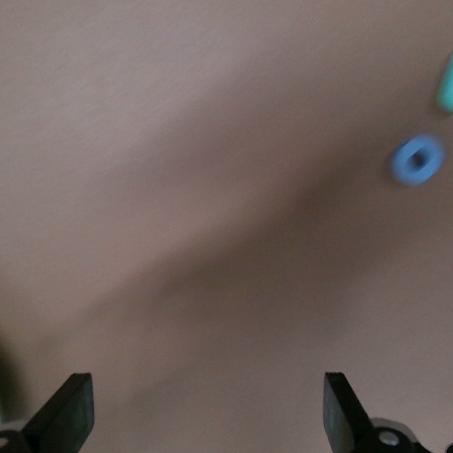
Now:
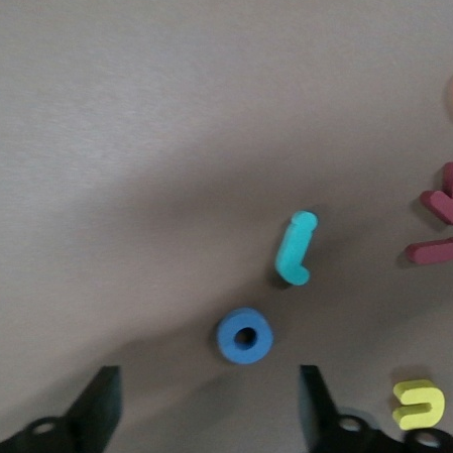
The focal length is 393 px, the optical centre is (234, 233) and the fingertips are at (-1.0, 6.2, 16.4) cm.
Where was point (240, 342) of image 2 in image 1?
[413, 165]
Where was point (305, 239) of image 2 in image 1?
out of view
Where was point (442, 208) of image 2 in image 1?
out of view
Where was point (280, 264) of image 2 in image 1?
[442, 98]
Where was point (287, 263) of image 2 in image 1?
[449, 95]
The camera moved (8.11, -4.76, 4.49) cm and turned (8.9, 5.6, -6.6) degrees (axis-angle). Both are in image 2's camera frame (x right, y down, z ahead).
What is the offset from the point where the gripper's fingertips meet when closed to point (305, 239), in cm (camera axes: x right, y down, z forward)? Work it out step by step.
In image 1: out of view, so can't triangulate
Depth ≈ 17.4 cm
Right of the camera = (x - centre x) · depth / focal length = (305 - 234) · 17.4 / 393 = 3.1 cm
Down from the camera = (y - centre y) · depth / focal length = (239 - 233) · 17.4 / 393 = 0.3 cm
From the fingertips = (right, down, depth) - fingertips = (3.1, 0.3, 17.4) - (-1.0, 6.2, 16.4) = (4.1, -5.9, 1.0) cm
Between the fingers? no
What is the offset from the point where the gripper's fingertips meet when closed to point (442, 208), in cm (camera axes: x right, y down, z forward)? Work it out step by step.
In image 1: out of view, so can't triangulate
Depth ≈ 18.0 cm
Right of the camera = (x - centre x) · depth / focal length = (442 - 234) · 18.0 / 393 = 9.5 cm
Down from the camera = (y - centre y) · depth / focal length = (208 - 233) · 18.0 / 393 = -1.1 cm
From the fingertips = (right, down, depth) - fingertips = (9.5, -1.1, 18.0) - (-1.0, 6.2, 16.4) = (10.5, -7.3, 1.6) cm
Between the fingers? no
